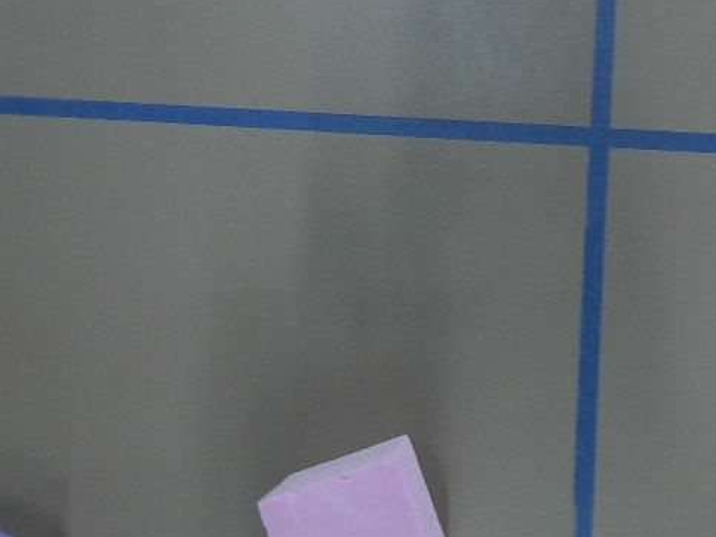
> Depth reading at the spot at pixel (568, 515)? A rough figure will do.
about 328 mm
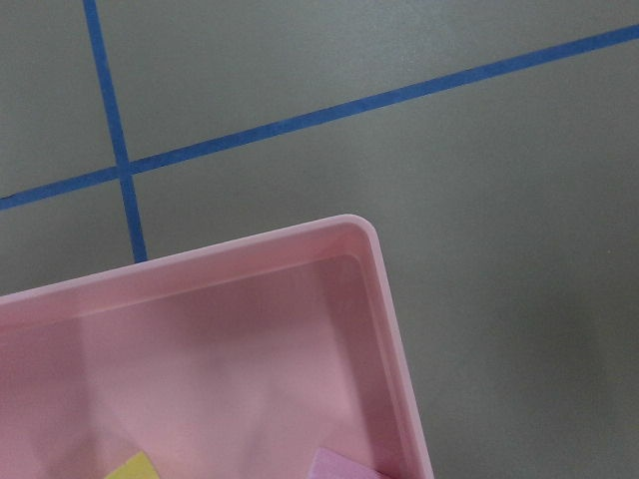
> Depth reading at the spot at pixel (391, 179)? A rough figure will do.
about 328 mm
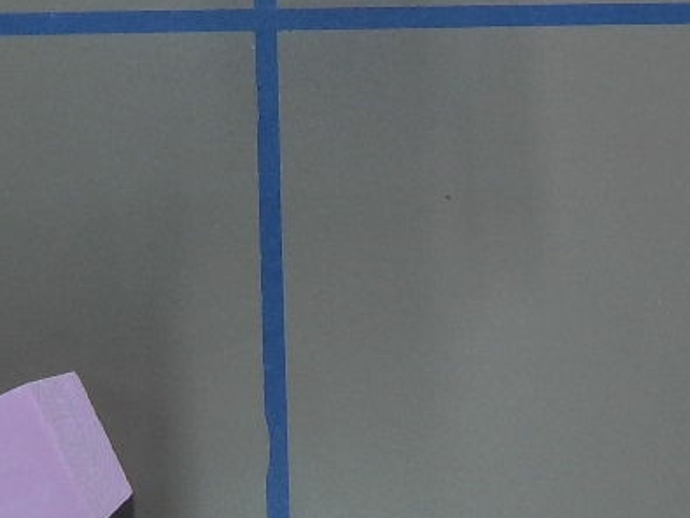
> Depth reading at the spot at pixel (319, 181)? A rough figure will do.
about 369 mm
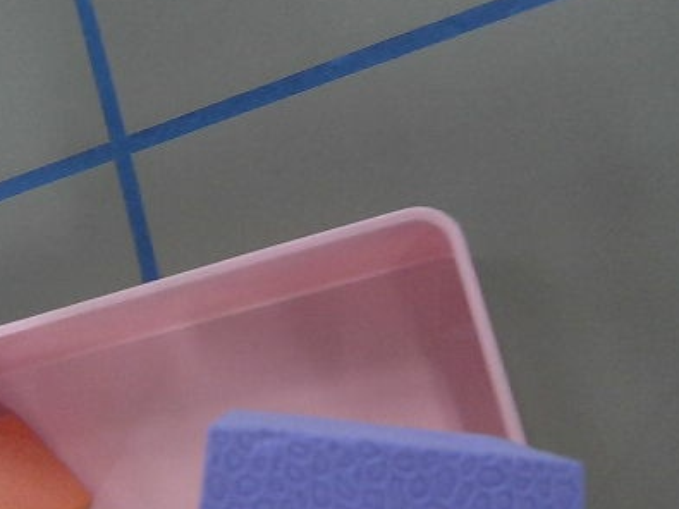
> Depth reading at the spot at pixel (43, 219)? A rough figure will do.
about 420 mm
